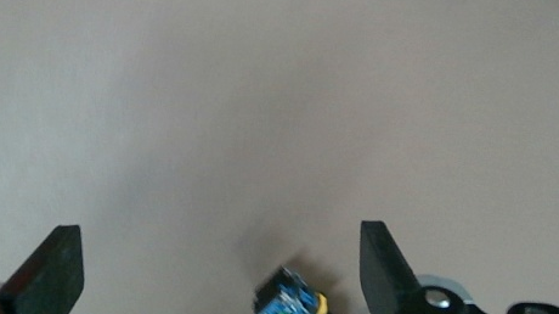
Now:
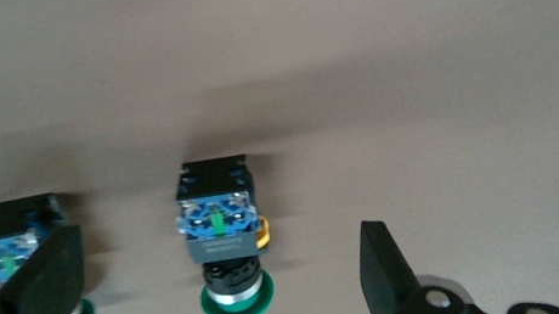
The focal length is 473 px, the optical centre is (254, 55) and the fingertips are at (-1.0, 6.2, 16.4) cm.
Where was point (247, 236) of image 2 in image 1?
out of view
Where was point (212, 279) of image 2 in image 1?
out of view
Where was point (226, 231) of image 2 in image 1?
out of view
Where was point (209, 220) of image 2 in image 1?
out of view
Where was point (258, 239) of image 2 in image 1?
[316, 313]
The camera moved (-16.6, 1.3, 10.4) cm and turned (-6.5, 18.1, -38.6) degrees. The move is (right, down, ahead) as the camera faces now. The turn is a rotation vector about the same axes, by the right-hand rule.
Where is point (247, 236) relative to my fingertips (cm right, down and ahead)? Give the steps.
Same point in image 1: out of view, so can't triangulate
Depth by eye ≈ 21.8 cm
Right of the camera = (x - centre x) × depth / focal length = (247 - 254) × 21.8 / 473 = -0.3 cm
Down from the camera = (y - centre y) × depth / focal length = (236 - 55) × 21.8 / 473 = 8.3 cm
From the fingertips = (right, down, depth) - fingertips = (-0.3, 8.3, 21.8) - (-1.0, 6.2, 16.4) = (0.7, 2.1, 5.4) cm
Is that point where the fingertips would close? no
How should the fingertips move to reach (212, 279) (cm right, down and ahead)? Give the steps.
Same point in image 1: out of view, so can't triangulate
Depth by eye ≈ 22.9 cm
Right of the camera = (x - centre x) × depth / focal length = (212 - 254) × 22.9 / 473 = -2.0 cm
Down from the camera = (y - centre y) × depth / focal length = (279 - 55) × 22.9 / 473 = 10.8 cm
From the fingertips = (right, down, depth) - fingertips = (-2.0, 10.8, 22.9) - (-1.0, 6.2, 16.4) = (-1.0, 4.6, 6.5) cm
Is that point where the fingertips would close? no
